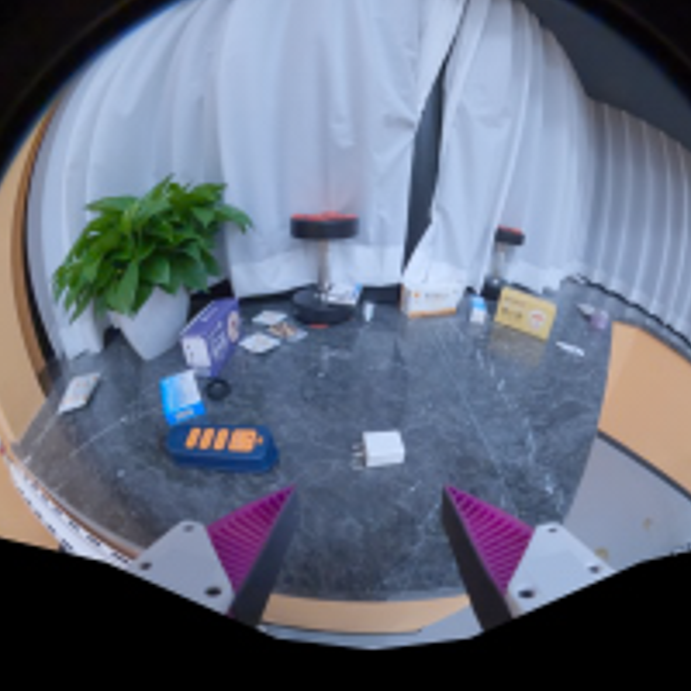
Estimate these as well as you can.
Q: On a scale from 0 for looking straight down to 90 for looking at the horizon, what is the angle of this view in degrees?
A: 60°
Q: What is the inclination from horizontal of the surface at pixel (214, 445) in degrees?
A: 4°
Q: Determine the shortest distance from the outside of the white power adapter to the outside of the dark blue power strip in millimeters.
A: 120 mm
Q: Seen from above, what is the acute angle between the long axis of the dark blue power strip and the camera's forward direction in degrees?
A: 86°
